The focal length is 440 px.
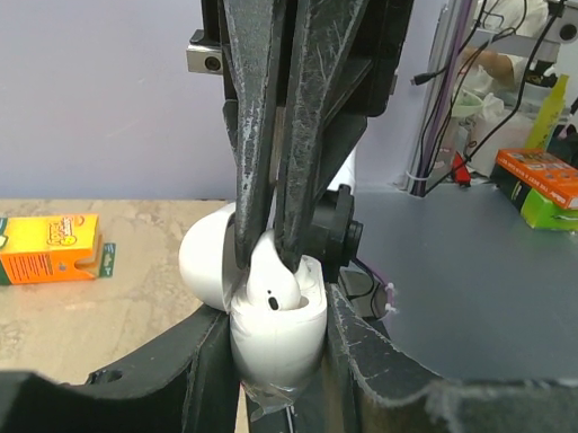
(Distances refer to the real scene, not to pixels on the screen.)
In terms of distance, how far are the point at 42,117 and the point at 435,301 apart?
60.4 centimetres

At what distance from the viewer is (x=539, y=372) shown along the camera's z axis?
1.494ft

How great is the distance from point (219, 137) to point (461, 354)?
0.470 m

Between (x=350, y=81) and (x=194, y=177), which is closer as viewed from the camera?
(x=350, y=81)

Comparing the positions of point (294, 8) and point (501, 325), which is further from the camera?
point (501, 325)

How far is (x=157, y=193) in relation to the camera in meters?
0.738

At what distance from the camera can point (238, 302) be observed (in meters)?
0.110

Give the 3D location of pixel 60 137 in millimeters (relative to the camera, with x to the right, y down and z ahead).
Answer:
(-341, -118, 666)

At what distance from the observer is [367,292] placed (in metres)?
0.538

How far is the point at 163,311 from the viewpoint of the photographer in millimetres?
492

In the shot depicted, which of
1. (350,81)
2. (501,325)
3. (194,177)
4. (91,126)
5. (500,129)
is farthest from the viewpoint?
(500,129)

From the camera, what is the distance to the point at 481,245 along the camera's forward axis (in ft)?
2.155

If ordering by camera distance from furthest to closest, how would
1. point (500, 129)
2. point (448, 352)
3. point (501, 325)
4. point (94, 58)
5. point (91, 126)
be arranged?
point (500, 129), point (91, 126), point (94, 58), point (501, 325), point (448, 352)

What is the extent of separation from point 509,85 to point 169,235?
0.641m

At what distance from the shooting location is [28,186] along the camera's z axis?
0.695m

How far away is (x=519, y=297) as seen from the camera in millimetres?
561

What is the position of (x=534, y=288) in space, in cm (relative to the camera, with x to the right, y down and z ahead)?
(33.5, 9.8, 58.1)

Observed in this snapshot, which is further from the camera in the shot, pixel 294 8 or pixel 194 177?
pixel 194 177

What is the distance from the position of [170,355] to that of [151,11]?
0.616 meters

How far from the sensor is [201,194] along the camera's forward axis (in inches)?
29.57

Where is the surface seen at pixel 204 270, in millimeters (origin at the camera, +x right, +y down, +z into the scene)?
(-20, 12, 103)

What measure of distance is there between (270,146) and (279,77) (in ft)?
0.061

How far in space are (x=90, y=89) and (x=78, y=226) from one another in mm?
223
